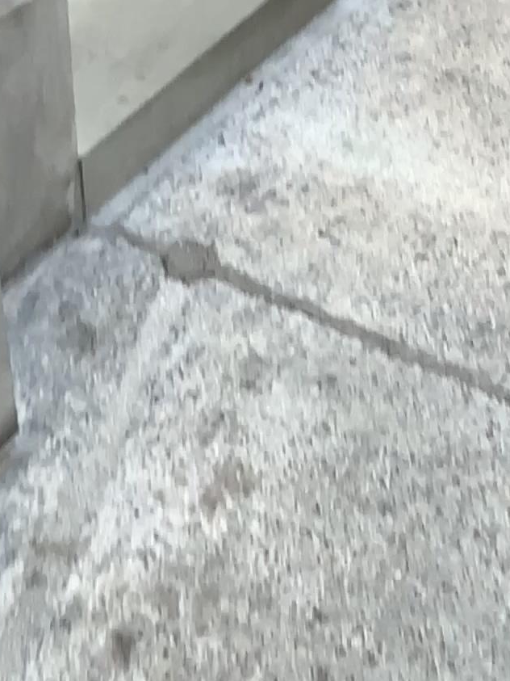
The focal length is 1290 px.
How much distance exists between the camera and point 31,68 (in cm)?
190

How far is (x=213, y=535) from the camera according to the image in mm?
1757

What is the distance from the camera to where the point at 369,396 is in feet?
6.40

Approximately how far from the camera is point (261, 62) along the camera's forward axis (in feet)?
8.35

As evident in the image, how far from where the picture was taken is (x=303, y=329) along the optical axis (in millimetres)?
2051

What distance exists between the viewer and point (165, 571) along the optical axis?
5.62 feet

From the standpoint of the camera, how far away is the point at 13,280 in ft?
6.83

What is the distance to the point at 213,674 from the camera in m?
1.61

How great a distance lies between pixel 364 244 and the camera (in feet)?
7.24
